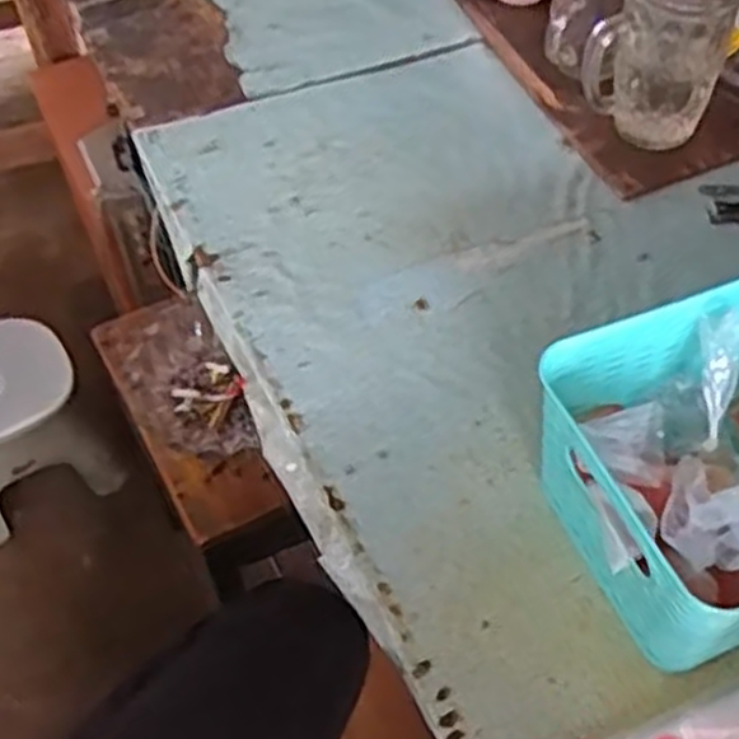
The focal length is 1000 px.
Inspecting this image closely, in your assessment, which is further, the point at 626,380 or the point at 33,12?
the point at 33,12

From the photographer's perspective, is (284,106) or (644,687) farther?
(284,106)

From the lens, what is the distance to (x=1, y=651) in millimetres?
1318

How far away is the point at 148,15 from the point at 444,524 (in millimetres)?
524

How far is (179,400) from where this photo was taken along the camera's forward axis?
0.997 meters

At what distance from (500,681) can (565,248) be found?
32.0 centimetres

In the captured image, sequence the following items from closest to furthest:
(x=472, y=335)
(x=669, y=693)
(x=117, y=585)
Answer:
(x=669, y=693), (x=472, y=335), (x=117, y=585)

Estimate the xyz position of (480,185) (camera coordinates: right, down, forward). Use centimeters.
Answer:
(8.2, -13.4, 73.4)

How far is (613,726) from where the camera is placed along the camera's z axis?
0.489 metres

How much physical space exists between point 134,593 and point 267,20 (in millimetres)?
789

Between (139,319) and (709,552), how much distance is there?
717 mm

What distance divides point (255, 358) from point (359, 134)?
222 millimetres

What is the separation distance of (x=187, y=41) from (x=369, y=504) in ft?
1.468

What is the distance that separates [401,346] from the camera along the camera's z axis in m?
0.647

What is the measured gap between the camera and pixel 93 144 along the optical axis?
48.71 inches

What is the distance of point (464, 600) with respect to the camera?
0.540 meters

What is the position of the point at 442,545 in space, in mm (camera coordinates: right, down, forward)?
(42, 100, 561)

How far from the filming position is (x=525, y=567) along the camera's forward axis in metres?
0.554

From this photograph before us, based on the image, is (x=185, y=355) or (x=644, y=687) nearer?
(x=644, y=687)

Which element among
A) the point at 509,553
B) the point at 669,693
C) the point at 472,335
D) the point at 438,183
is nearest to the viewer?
the point at 669,693

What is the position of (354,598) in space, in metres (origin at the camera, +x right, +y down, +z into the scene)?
(-0.008, 0.128, 0.549)

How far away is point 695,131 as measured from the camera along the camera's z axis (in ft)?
2.483

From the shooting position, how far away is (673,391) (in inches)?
21.96
